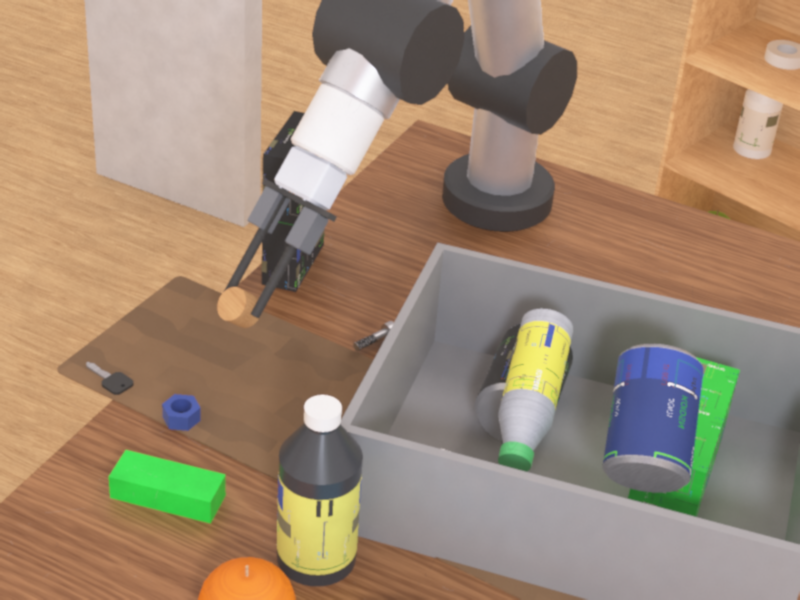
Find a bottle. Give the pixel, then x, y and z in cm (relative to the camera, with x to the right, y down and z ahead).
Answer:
[318, 497], at (-6.6, 16.1, 120.3)

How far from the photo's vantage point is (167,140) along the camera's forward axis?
3197 mm

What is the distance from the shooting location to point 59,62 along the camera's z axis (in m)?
3.767

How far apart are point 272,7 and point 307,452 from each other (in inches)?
120.58

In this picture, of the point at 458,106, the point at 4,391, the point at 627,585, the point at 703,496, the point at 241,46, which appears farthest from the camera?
the point at 458,106

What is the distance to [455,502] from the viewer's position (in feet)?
4.121

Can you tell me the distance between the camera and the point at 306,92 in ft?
12.224

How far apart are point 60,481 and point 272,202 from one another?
1.091 ft

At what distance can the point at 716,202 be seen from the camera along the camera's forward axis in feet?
8.708

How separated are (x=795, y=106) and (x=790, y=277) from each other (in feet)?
1.997

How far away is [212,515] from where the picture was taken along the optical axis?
1.318m

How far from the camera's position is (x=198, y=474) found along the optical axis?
52.32 inches

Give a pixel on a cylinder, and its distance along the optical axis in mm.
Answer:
[237, 307], 1416 mm

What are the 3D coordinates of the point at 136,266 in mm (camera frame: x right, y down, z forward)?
(-552, -70, 3088)

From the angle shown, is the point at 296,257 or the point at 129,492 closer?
the point at 129,492

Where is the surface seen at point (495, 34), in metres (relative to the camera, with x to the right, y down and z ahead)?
(0.102, -0.283, 1.572)

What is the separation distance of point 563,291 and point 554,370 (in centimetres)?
13.9

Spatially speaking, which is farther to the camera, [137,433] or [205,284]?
[205,284]

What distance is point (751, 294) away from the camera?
165.2 cm
